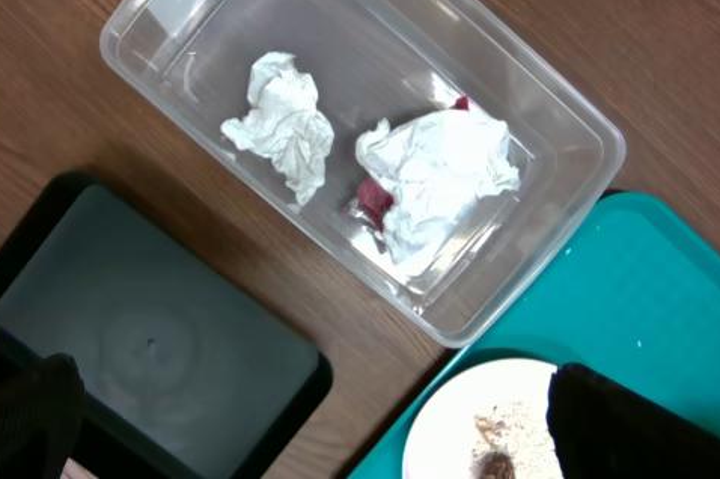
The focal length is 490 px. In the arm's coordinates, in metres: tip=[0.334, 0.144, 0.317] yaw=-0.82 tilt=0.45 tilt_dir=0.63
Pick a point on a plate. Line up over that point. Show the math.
Plate: pixel (499, 383)
Where the gripper would land: (295, 244)
Error right in the picture: about 0.176 m
Error up in the picture: about -0.116 m
Picture right, in the arm's axes = (cos(yaw), sin(yaw)) = (cos(-0.82), sin(-0.82)) = (0.682, -0.731)
Picture up, in the arm's axes = (-sin(yaw), cos(yaw)) = (0.731, 0.682)
Move = error right * picture right + error up * picture up = 0.176 * (0.682, -0.731) + (-0.116) * (0.731, 0.682) = (0.035, -0.208) m
Goal = tip + move = (0.334, 0.144) + (0.035, -0.208) = (0.369, -0.064) m
Distance to move = sqrt(0.035^2 + (-0.208)^2) = 0.211 m
Lined up before the move (within 0.02 m)? 0.211 >= 0.02, so no
